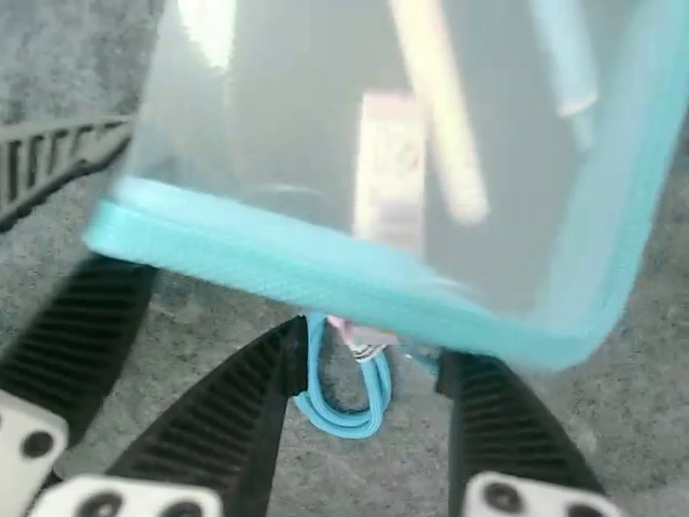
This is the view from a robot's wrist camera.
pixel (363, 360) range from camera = 21.4 cm
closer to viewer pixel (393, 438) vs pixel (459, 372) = Pixel (459, 372)
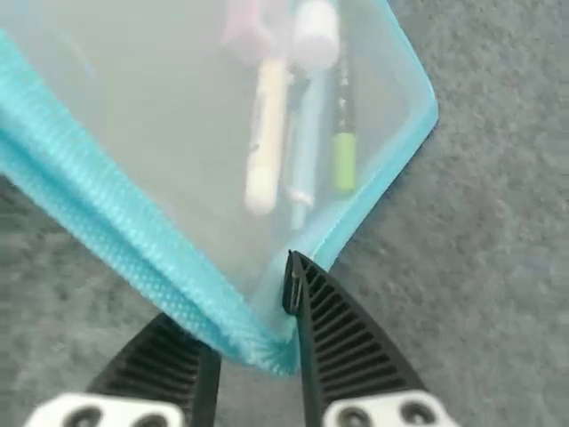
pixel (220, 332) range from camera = 9.8 cm
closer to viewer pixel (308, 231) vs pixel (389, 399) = Pixel (389, 399)
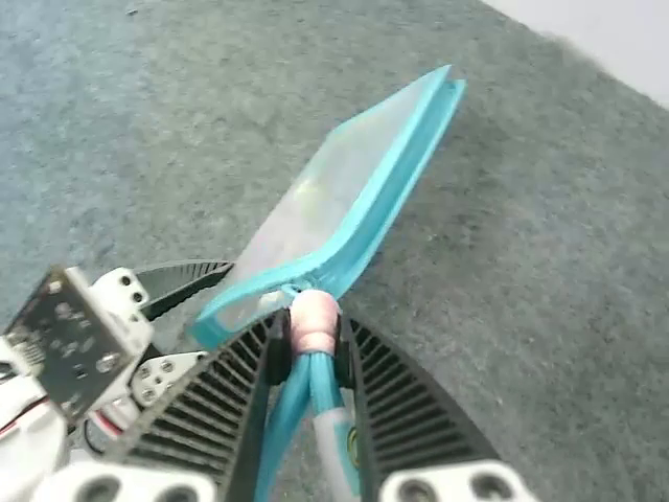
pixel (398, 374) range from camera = 10.6 cm
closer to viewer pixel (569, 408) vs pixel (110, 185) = Pixel (569, 408)
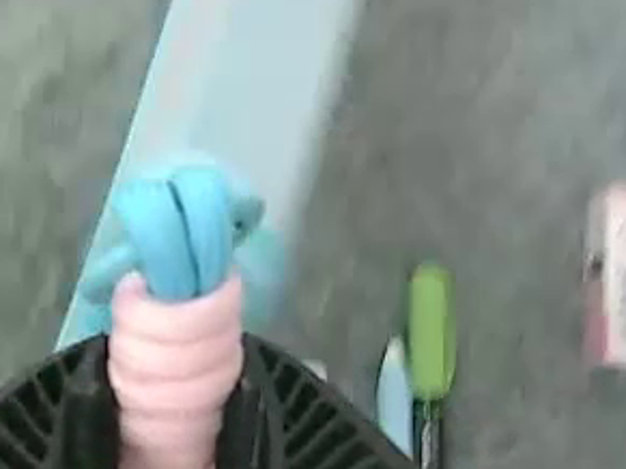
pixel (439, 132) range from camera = 36.3 cm
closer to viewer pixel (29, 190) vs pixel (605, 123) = Pixel (29, 190)
